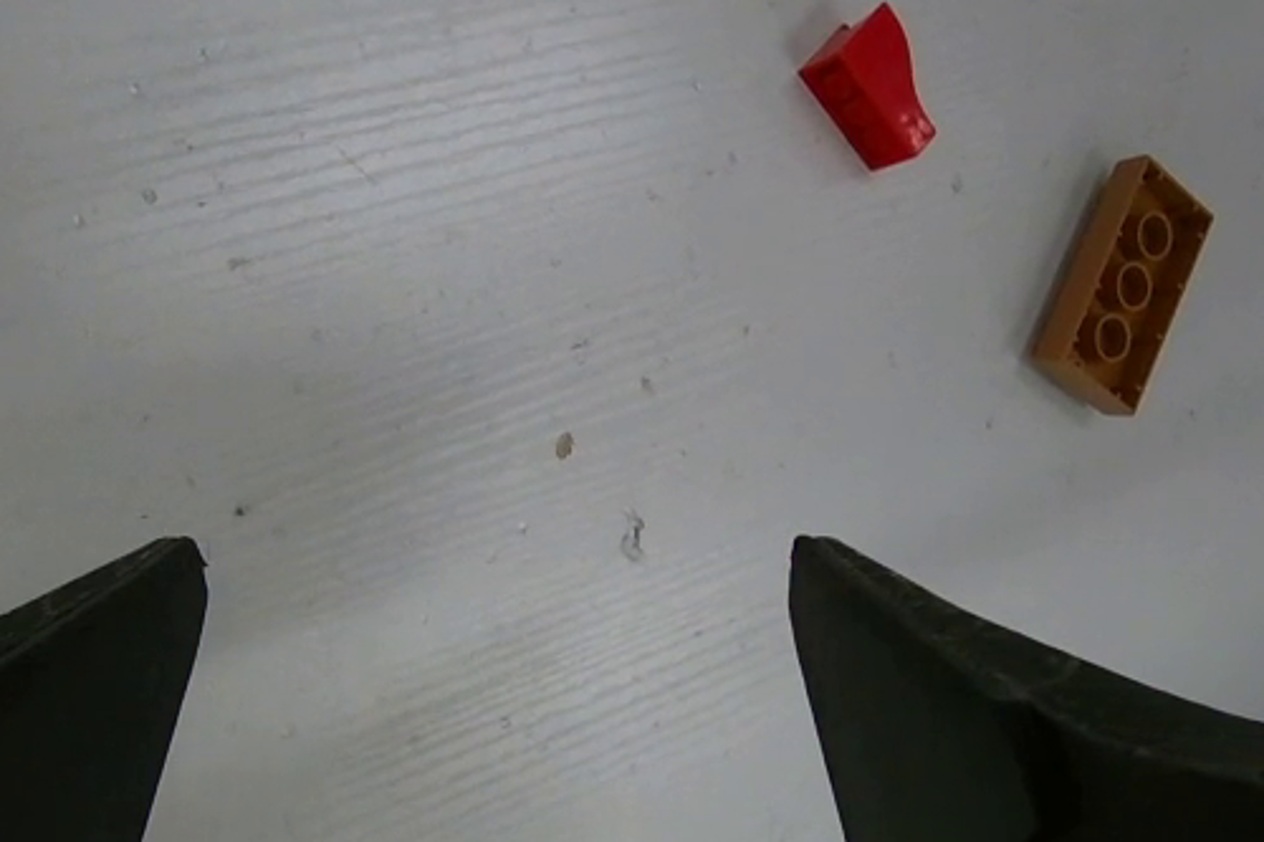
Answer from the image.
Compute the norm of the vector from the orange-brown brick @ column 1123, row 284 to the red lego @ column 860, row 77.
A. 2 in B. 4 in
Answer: B
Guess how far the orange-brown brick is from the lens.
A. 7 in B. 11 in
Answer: B
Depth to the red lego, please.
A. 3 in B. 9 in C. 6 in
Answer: B
